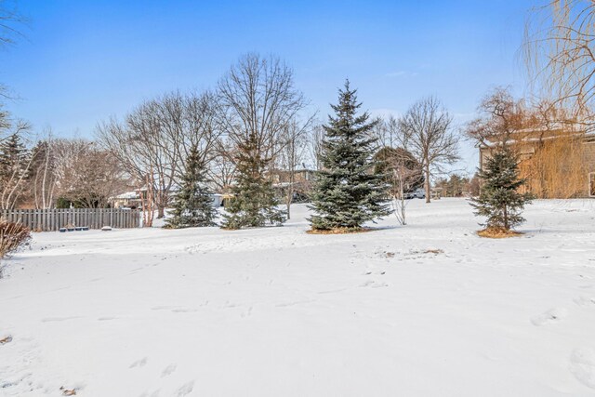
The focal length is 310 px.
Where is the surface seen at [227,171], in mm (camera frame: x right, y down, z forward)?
(-6059, -2327, 26938)

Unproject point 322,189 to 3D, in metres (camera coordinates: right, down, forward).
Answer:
(0.97, -0.36, 12.25)

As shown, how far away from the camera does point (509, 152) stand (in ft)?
30.6

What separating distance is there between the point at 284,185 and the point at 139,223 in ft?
33.2

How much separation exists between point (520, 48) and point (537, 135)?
2.29 metres

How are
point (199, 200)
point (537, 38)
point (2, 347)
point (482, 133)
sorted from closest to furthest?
point (2, 347), point (537, 38), point (199, 200), point (482, 133)

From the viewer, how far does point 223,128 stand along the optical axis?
982 inches

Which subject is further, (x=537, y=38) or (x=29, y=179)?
(x=29, y=179)

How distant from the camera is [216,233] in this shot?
43.5 ft

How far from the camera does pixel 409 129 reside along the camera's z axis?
2997cm

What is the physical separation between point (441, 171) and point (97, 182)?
94.6ft

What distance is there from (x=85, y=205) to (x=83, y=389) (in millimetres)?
26947

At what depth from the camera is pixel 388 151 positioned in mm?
25188

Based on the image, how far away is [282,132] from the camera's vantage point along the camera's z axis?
23109 millimetres

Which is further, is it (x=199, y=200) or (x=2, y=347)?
(x=199, y=200)

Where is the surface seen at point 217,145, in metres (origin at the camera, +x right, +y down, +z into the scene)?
(-6.70, -4.41, 26.00)

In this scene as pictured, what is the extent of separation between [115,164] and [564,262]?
2791cm

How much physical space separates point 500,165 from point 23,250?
14702 mm

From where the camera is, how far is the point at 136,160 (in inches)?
977

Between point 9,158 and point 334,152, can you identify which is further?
point 9,158

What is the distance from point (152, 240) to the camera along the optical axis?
12.0 meters

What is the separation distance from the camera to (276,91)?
2259 centimetres

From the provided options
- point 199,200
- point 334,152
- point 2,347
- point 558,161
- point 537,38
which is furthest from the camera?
point 199,200
